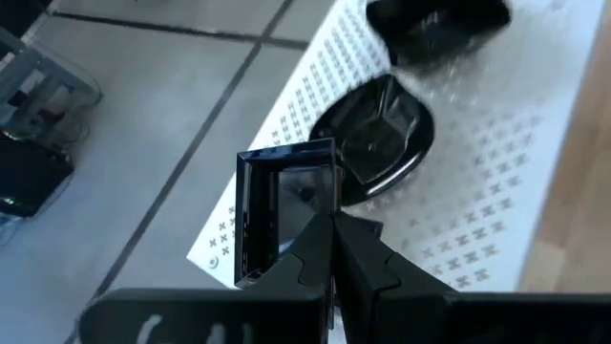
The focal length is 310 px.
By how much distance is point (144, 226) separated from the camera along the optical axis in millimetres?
1765

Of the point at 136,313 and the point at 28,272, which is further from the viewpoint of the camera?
the point at 28,272

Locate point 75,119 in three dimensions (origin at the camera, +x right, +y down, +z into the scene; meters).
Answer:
(-1.961, -0.466, 2.589)

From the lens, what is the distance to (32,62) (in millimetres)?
2080

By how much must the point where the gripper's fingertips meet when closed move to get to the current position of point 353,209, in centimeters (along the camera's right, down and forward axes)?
(2.2, 0.5, 10.9)

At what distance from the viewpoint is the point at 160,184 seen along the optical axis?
1851 millimetres

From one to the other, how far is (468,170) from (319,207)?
0.440 ft

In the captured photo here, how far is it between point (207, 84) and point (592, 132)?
207.9 centimetres

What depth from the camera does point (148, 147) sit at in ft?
6.715

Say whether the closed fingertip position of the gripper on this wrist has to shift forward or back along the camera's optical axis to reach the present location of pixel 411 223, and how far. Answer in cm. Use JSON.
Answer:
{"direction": "forward", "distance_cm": 9.3}

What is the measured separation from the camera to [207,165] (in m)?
1.760

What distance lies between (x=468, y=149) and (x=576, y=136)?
0.700ft

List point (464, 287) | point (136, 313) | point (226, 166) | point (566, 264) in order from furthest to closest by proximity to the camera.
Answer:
point (226, 166)
point (566, 264)
point (464, 287)
point (136, 313)

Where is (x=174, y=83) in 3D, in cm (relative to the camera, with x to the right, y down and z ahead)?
(-96.7, -66.3, 223.1)

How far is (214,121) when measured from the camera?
1.890 meters

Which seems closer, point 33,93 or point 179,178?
point 179,178

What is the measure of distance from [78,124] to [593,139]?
3.138m

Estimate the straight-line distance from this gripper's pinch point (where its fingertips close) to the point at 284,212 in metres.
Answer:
0.026

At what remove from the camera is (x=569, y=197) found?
30.5cm

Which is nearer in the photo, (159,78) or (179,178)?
(179,178)

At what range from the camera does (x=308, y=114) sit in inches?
10.59

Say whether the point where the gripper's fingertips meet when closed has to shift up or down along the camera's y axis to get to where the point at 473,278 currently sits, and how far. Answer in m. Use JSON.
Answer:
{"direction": "down", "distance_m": 0.041}

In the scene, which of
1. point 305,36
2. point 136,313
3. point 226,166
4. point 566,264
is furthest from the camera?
point 305,36

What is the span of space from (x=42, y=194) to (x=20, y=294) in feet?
2.329

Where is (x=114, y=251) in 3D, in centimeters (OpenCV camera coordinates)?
(-112.5, 44.6, 178.2)

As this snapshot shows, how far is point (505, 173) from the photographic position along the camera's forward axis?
19.4 cm

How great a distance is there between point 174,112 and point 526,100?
7.184 ft
